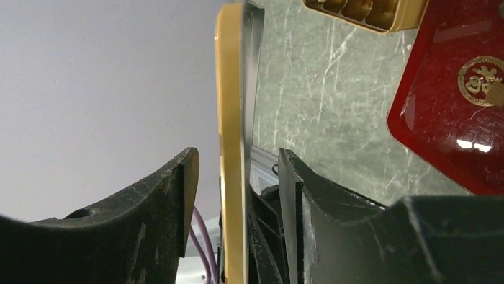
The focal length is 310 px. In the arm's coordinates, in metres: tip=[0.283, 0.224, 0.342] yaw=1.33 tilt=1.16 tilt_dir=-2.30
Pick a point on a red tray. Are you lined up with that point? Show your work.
Red tray: at (483, 143)
Going straight down, the gripper lands at: (238, 152)
Error right in the image ≈ -0.042 m, after correcting for the viewing angle (in raw pixels, the point is right of the landing spot)
Error up in the image ≈ -0.100 m, after correcting for the viewing angle (in raw pixels, the point is above the landing spot)
Image right, in the arm's axes = (cos(yaw), sin(yaw)) = (cos(1.33), sin(1.33)) = (0.238, 0.971)
Image up, in the arm's axes = (-sin(yaw), cos(yaw)) = (-0.971, 0.238)
Move = error right · image right + error up · image up = -0.042 · (0.238, 0.971) + (-0.100) · (-0.971, 0.238) = (0.087, -0.065) m
New position = tip + move = (0.283, 0.224) + (0.087, -0.065) = (0.370, 0.159) m
Distance to move = √(0.087² + (-0.065)²) = 0.109 m
Lined up (within 0.02 m)? 0.109 ≥ 0.02, so no
